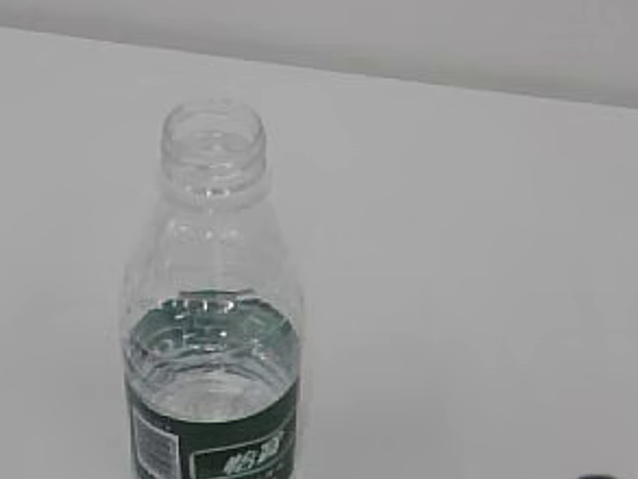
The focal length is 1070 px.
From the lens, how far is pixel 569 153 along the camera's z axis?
58.3 centimetres

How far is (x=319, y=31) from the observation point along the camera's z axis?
2.089 feet

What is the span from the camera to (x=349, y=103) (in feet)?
1.986

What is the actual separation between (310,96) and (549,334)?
20.7 cm

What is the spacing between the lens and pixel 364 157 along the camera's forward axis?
0.570 m

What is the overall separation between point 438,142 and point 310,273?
0.412 feet

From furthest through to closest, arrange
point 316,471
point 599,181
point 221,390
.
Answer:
point 599,181
point 316,471
point 221,390

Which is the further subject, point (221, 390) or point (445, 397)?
point (445, 397)

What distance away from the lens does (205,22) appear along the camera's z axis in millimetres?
644

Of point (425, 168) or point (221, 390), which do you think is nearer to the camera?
point (221, 390)

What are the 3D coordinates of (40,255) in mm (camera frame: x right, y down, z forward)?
(-131, 8, 500)

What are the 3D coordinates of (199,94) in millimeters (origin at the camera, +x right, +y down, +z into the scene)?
(-68, -81, 604)

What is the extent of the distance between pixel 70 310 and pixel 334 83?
8.77 inches

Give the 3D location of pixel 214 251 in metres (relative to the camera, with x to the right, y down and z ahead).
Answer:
(-0.031, 0.004, 0.316)

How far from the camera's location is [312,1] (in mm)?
624

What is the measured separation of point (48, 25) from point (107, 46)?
2.12 inches

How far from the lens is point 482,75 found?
0.641 m

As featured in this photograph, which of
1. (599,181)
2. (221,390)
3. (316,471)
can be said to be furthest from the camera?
(599,181)

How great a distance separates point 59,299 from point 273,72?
0.211 meters

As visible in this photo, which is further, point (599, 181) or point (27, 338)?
point (599, 181)

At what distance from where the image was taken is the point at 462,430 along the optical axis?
1.439ft

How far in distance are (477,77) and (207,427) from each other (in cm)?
36.3

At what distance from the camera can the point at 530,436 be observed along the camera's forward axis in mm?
439
